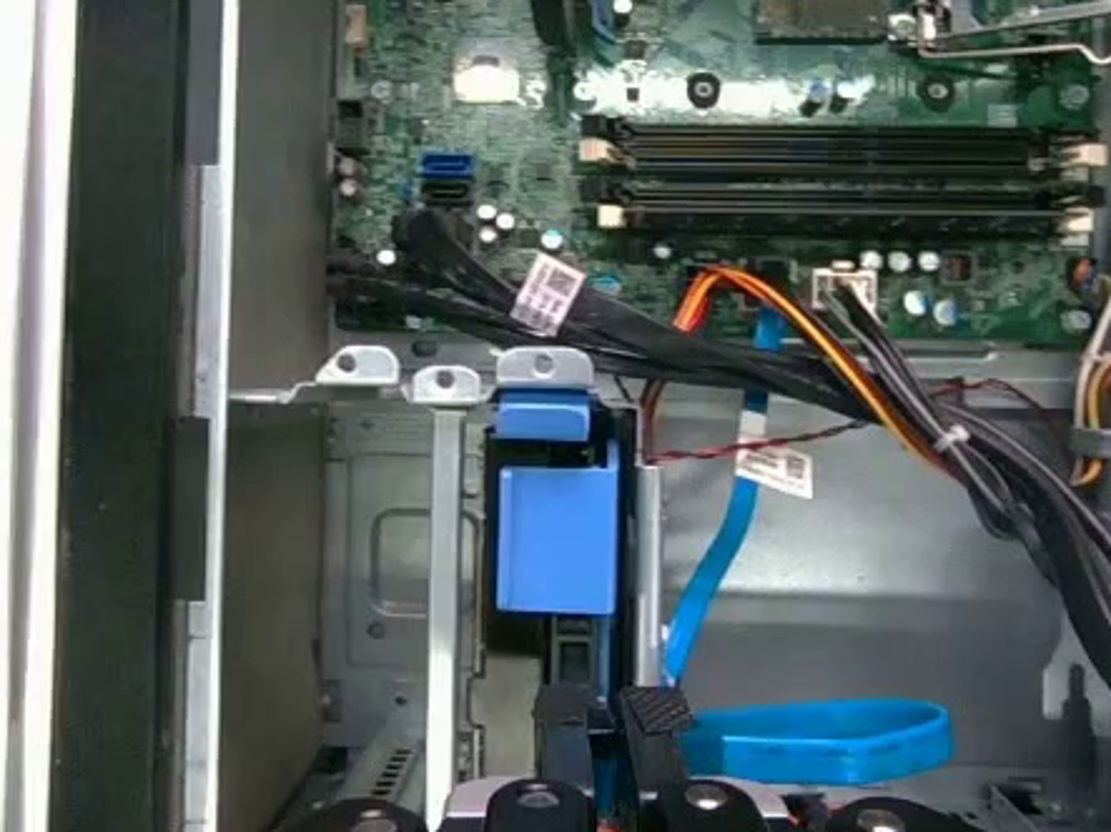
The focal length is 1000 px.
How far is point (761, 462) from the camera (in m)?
0.272
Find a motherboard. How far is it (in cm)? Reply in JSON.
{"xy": [683, 6], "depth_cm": 32.5}
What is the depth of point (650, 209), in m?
0.301
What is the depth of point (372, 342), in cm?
33.0
